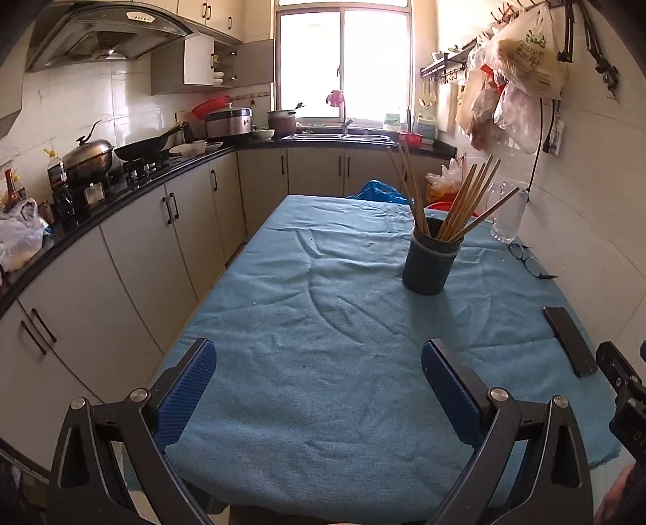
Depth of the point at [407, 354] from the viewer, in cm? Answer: 28 cm
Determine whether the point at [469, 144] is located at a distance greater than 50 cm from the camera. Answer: yes
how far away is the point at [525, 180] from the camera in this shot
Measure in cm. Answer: 66 cm
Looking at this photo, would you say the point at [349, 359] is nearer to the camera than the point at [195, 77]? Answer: yes
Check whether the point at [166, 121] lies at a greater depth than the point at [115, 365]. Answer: yes
